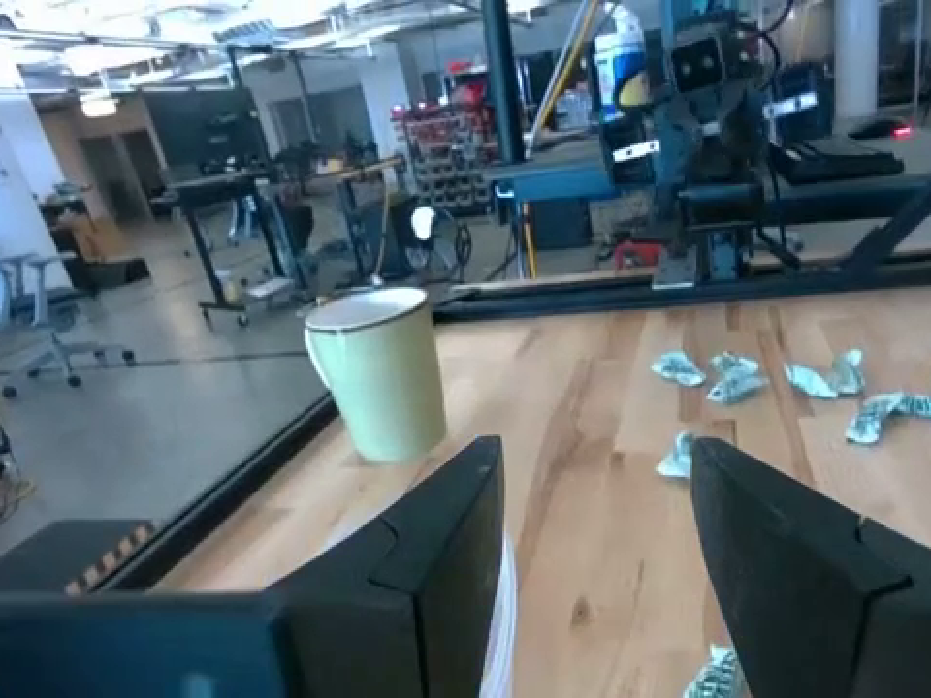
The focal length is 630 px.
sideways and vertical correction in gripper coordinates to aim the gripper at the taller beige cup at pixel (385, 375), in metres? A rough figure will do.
Move 0.11 metres to the left and 0.09 metres down.
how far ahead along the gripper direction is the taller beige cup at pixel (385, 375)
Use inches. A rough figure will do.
Roughly 10 inches.
